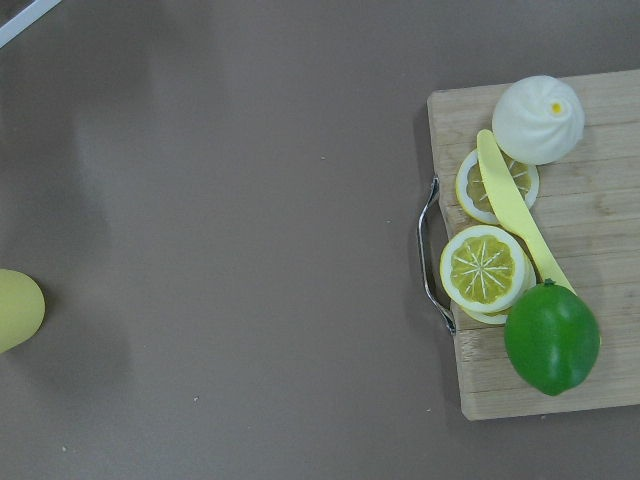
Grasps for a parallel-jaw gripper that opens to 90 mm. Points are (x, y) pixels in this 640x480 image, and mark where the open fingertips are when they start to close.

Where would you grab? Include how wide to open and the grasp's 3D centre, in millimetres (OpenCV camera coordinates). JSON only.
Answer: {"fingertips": [[517, 398], [564, 272]], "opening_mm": 90, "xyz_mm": [148, 62, 312]}

